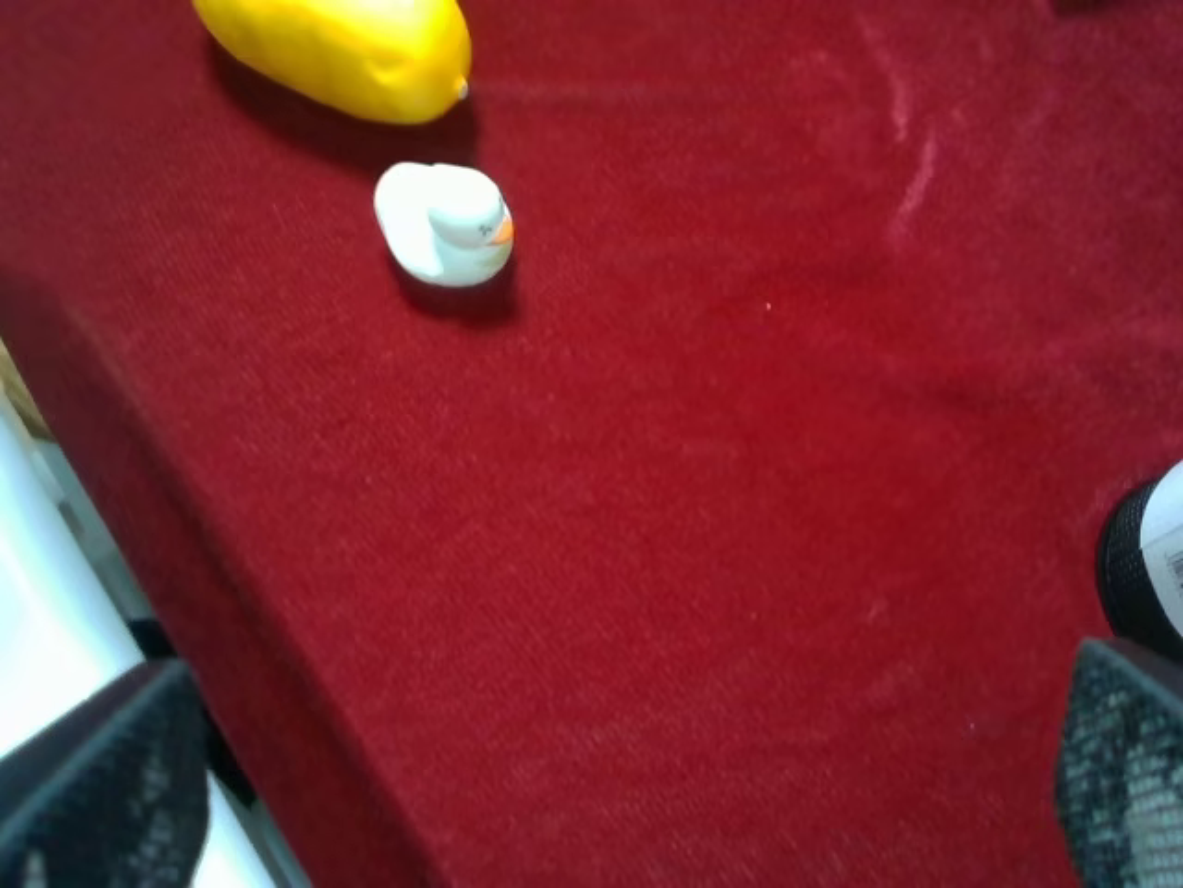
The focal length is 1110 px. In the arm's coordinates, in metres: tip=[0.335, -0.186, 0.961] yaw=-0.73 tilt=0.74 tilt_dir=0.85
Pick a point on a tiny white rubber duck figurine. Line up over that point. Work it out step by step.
Tiny white rubber duck figurine: at (446, 221)
Where the gripper would land: (612, 817)
Gap right in the picture ≈ -0.053 m
Gap up in the picture ≈ 0.191 m
Picture right, in the arm's axes = (cos(yaw), sin(yaw)) = (cos(-0.73), sin(-0.73)) = (0.745, -0.667)
Picture up, in the arm's axes = (-sin(yaw), cos(yaw)) = (0.667, 0.745)
Move = gap right × picture right + gap up × picture up = -0.053 × (0.745, -0.667) + 0.191 × (0.667, 0.745) = (0.088, 0.178) m
New position = tip + move = (0.335, -0.186) + (0.088, 0.178) = (0.423, -0.008) m
Length of the move = √(0.088² + 0.178²) = 0.199 m
Lined up already (within 0.02 m)? 0.199 ≥ 0.02, so no
